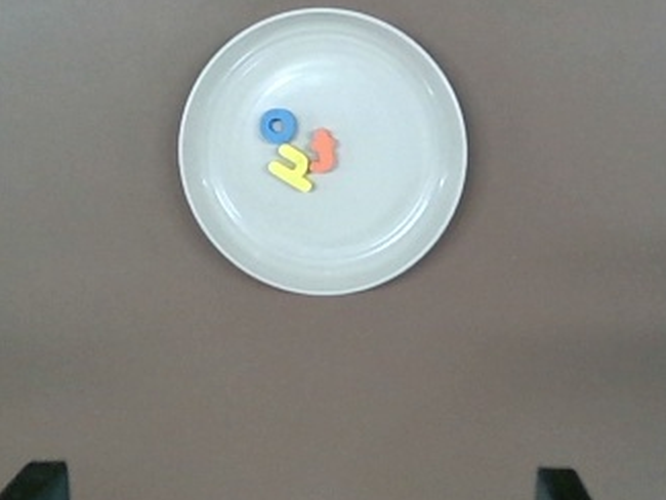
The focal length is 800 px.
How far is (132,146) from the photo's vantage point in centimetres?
57.6

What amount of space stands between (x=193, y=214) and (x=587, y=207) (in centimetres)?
28.6

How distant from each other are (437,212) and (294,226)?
10.4 centimetres

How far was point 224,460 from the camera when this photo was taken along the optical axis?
628mm

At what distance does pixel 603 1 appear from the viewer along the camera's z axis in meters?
0.533

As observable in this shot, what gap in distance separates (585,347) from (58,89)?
429 mm

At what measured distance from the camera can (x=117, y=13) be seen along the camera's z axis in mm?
555

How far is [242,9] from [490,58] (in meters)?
0.177

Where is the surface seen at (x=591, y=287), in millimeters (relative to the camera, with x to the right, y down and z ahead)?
(190, 27, 579)

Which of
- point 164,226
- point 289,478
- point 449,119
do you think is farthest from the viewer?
point 289,478

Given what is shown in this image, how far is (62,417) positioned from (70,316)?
82 millimetres

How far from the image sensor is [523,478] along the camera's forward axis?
61.6 centimetres

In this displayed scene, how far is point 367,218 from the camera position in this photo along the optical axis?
0.573m

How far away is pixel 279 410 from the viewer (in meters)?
0.616

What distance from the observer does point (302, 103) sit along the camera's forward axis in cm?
55.6

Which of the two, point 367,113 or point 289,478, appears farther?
point 289,478

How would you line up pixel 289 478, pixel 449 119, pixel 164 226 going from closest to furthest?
pixel 449 119, pixel 164 226, pixel 289 478

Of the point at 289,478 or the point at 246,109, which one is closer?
the point at 246,109

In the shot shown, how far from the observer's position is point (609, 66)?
0.543 meters

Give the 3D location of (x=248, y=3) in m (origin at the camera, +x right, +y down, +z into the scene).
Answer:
(-0.059, -0.173, 0.548)

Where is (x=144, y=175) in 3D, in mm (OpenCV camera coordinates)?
(-137, -55, 581)

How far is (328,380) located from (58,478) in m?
0.464
